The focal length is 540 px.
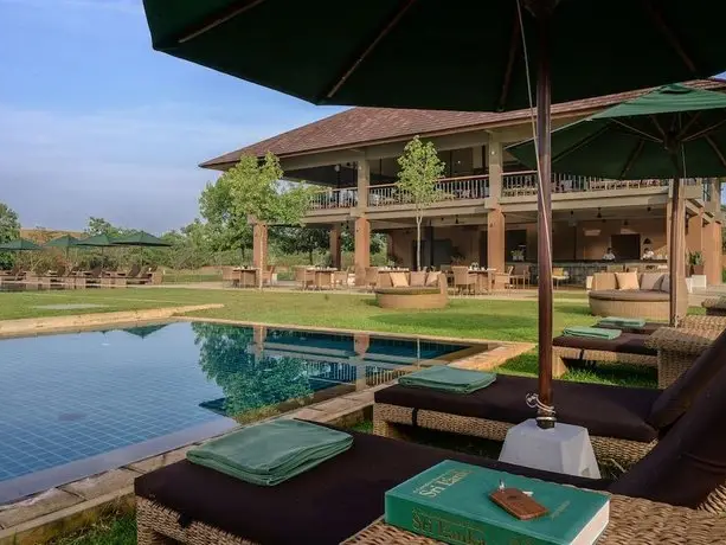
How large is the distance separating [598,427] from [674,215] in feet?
14.6

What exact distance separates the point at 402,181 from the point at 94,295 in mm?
9976

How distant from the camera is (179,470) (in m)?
1.83

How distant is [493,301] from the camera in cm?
1315

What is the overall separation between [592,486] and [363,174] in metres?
19.6

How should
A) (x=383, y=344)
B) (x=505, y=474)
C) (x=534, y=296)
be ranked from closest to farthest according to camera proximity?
(x=505, y=474) < (x=383, y=344) < (x=534, y=296)

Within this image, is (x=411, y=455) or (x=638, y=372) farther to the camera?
(x=638, y=372)

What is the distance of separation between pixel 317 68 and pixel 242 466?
1.78 metres

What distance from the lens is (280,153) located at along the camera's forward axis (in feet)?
71.6

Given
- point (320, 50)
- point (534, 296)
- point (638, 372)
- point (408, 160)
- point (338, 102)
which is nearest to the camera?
point (320, 50)

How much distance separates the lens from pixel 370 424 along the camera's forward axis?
12.0 feet

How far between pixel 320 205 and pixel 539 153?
2054 cm

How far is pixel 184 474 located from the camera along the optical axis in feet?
5.89

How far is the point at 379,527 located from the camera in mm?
1173

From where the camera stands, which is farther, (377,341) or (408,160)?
(408,160)

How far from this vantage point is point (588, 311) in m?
10.5

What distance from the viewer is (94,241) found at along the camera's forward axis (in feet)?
73.2

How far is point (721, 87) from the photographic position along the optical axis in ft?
46.9

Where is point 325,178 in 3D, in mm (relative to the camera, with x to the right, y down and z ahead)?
(-1864, -4628, 26587)

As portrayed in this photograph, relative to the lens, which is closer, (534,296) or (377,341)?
(377,341)

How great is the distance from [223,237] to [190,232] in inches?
226

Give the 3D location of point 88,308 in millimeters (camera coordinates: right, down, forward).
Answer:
(-5572, 731, 10912)

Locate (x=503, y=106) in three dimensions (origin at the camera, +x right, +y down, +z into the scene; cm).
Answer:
(80, -95, 309)
